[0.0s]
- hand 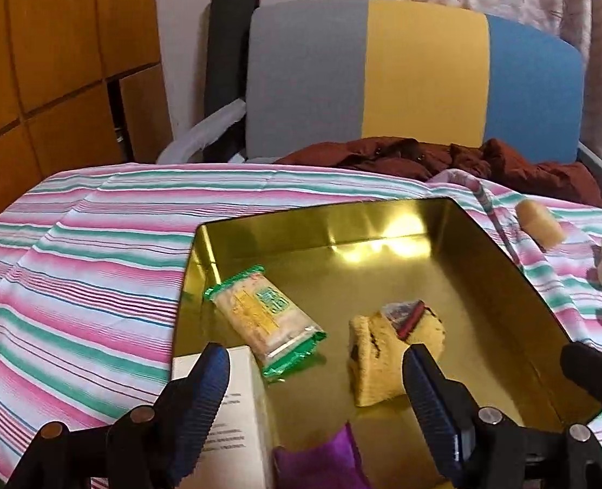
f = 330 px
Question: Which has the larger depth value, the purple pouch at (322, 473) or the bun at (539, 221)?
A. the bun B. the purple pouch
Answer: A

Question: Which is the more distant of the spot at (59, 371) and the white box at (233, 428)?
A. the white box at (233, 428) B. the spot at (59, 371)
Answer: B

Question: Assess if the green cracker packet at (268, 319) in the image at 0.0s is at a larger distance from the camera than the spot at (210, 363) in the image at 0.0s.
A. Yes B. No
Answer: A

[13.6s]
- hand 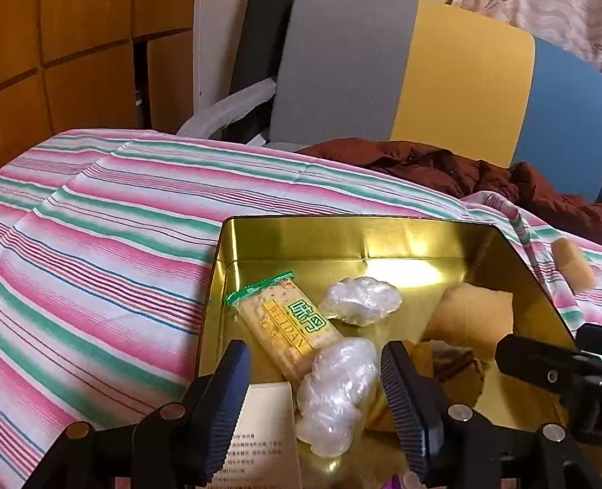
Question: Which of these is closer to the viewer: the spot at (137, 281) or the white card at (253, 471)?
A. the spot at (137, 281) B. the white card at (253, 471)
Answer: B

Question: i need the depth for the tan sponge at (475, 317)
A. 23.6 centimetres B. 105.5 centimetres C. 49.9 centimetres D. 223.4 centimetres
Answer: A

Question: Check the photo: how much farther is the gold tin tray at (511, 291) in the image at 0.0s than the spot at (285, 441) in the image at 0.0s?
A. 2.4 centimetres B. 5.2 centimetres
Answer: B

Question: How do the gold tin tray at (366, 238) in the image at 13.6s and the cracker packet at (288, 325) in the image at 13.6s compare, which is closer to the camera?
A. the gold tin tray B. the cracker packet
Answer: B

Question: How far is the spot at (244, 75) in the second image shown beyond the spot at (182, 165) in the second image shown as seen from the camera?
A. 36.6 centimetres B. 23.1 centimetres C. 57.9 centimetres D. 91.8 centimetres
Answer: C

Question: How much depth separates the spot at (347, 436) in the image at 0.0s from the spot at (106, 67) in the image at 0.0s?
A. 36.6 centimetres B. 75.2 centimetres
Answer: B

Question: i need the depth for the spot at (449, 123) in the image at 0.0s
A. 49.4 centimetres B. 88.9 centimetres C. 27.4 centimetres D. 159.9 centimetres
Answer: B

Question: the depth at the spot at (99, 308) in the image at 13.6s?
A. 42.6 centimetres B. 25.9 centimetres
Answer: B

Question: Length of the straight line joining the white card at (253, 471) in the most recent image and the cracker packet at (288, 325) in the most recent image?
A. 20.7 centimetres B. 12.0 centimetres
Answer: B

